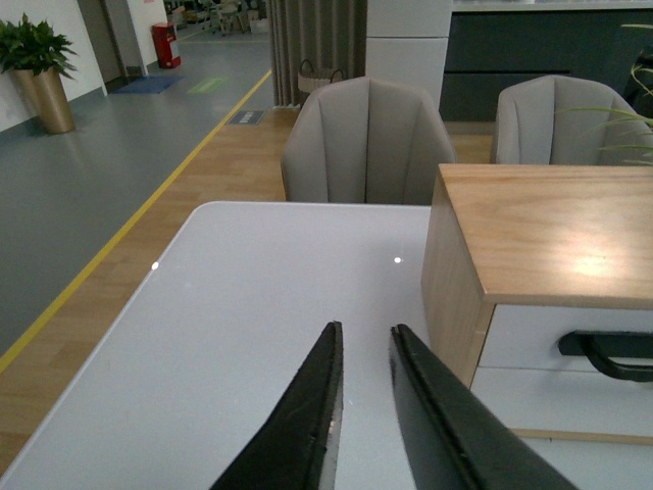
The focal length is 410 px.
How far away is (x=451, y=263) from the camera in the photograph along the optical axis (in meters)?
0.443

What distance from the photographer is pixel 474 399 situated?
7.3 centimetres

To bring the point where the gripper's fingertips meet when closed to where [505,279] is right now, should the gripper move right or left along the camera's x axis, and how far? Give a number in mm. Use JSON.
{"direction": "right", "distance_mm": 140}

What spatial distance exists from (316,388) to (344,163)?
0.973 metres

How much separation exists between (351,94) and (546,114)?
0.552 m

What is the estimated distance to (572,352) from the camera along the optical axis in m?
0.348

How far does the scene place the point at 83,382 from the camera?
52.5cm

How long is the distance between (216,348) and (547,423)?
414mm

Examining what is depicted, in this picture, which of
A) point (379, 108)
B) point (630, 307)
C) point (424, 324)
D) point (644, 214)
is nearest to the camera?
point (630, 307)

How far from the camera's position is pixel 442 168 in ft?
1.718

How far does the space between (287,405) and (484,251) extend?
1.107ft

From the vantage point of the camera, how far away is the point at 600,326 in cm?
33.5

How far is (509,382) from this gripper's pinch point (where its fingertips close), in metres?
0.342

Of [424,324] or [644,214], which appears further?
[424,324]

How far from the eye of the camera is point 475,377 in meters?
0.382

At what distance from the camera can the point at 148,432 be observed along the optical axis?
468mm

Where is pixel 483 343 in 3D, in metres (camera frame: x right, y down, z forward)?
(0.138, 0.081, 0.356)

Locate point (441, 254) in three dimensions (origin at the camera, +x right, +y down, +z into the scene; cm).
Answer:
(14.2, 0.5, 50.3)

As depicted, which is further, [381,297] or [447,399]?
[381,297]

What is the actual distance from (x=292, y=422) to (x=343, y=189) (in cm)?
100.0

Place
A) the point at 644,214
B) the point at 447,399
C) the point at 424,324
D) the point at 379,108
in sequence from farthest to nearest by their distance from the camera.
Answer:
the point at 379,108 > the point at 424,324 > the point at 644,214 > the point at 447,399

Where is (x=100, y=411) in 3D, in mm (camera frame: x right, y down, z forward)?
(-274, 196, 490)

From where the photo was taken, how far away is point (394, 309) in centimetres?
62.9

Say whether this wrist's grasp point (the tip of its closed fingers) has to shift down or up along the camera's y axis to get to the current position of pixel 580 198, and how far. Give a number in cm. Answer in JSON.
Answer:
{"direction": "up", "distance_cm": 8.0}

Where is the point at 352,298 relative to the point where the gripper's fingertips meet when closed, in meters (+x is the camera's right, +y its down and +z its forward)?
(0.033, 0.055, 0.551)

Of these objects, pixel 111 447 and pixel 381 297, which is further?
pixel 381 297

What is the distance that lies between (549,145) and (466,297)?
3.057 feet
